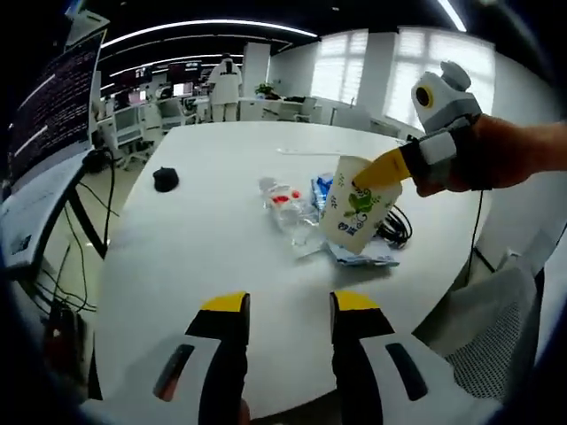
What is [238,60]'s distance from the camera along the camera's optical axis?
15.102 feet

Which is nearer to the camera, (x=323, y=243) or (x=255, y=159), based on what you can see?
(x=323, y=243)

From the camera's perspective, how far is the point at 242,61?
451.1 centimetres

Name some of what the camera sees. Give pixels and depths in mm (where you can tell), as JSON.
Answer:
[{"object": "white paper cup", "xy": [357, 208], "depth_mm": 156}, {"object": "mesh chair", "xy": [505, 328]}, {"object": "clear plastic bottle", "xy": [288, 205]}, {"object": "flat sheet", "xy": [363, 257]}, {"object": "black mouse", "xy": [165, 179], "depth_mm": 342}, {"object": "white table", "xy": [204, 248], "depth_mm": 250}]

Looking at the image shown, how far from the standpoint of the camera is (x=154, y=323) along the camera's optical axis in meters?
0.144

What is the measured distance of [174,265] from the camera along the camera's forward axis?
0.709 ft

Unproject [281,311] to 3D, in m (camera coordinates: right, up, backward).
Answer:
(-0.010, -0.116, -0.195)

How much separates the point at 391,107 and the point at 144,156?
13.203ft

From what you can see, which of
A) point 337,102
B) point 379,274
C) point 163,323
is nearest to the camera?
point 163,323

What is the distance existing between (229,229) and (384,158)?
0.244 meters

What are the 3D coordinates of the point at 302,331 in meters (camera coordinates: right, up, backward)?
(0.014, -0.134, -0.177)

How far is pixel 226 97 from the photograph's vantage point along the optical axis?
7.567ft

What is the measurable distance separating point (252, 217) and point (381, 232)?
0.753 feet

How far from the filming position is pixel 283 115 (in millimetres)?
3548

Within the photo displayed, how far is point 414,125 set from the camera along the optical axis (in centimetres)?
213.3

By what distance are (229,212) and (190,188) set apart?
134mm

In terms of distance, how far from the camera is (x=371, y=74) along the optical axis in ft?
8.180

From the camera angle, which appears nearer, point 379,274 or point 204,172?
point 379,274
